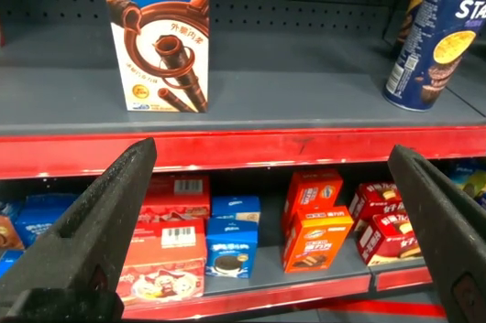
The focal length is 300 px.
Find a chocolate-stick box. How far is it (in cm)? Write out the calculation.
Position in the image: (159, 56)
Edge pixels: (116, 56), (207, 56)
Span in the image = 207 - 116 = 91 px
Actual span ≈ 8.5 cm
Distance = focal length * actual span / span in the image = 300 * 8.5 / 91 = 28.0 cm
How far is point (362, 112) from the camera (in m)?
0.367
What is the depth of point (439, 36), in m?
0.330
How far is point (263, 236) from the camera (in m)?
0.710
